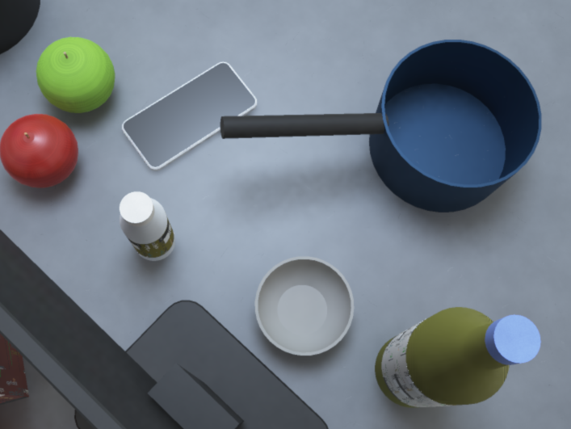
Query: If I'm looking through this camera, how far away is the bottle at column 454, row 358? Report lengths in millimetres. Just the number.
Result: 489
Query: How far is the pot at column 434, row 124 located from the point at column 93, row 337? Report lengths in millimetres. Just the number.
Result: 487
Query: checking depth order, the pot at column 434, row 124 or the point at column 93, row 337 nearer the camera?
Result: point at column 93, row 337
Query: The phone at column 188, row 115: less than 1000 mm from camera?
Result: yes
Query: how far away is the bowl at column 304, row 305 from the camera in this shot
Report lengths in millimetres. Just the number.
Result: 719
